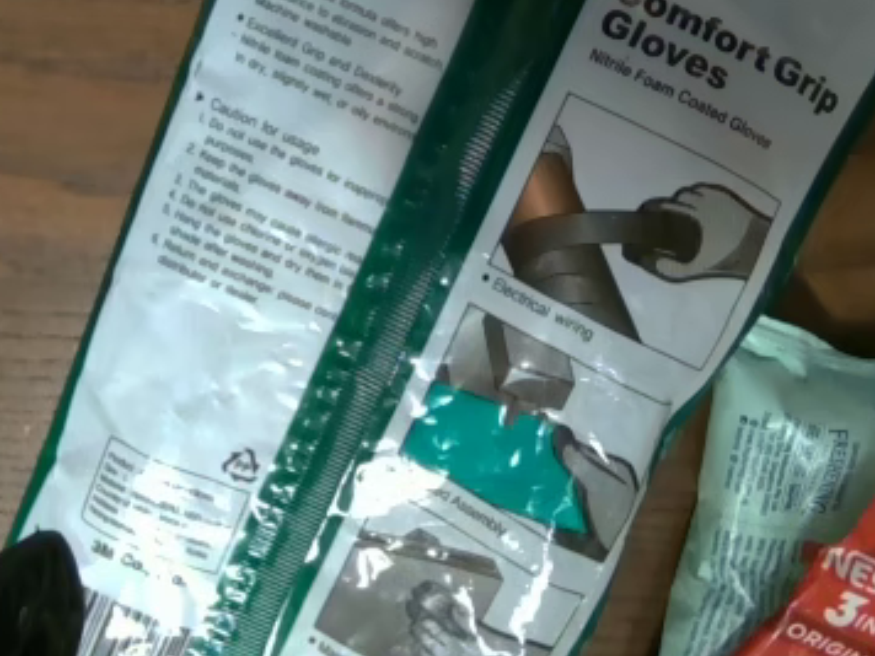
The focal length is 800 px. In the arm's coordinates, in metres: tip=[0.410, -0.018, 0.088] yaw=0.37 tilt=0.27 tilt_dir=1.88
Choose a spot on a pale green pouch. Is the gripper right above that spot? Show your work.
Pale green pouch: at (836, 426)
Spot straight below the gripper: (462, 402)
Offset right in the image ~ 0.078 m
Offset up in the image ~ -0.003 m
Image right, in the arm's axes = (cos(yaw), sin(yaw)) = (cos(0.37), sin(0.37)) = (0.932, 0.362)
Image up, in the arm's axes = (-sin(yaw), cos(yaw)) = (-0.362, 0.932)
Move = offset right * image right + offset up * image up = 0.078 * (0.932, 0.362) + (-0.003) * (-0.362, 0.932) = (0.074, 0.025) m
Goal = tip + move = (0.410, -0.018) + (0.074, 0.025) = (0.484, 0.007) m
Length of the move = sqrt(0.074**2 + 0.025**2) = 0.078 m
Lined up (within 0.02 m)? 0.078 >= 0.02, so no
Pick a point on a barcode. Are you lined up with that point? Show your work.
Barcode: at (133, 647)
Spot straight below the gripper: (462, 402)
Offset right in the image ~ -0.077 m
Offset up in the image ~ -0.062 m
Image right, in the arm's axes = (cos(yaw), sin(yaw)) = (cos(0.37), sin(0.37)) = (0.932, 0.362)
Image up, in the arm's axes = (-sin(yaw), cos(yaw)) = (-0.362, 0.932)
Move = offset right * image right + offset up * image up = -0.077 * (0.932, 0.362) + (-0.062) * (-0.362, 0.932) = (-0.049, -0.086) m
Goal = tip + move = (0.410, -0.018) + (-0.049, -0.086) = (0.361, -0.104) m
Length of the move = sqrt((-0.049)**2 + (-0.086)**2) = 0.099 m
Lined up (within 0.02 m)? 0.099 >= 0.02, so no
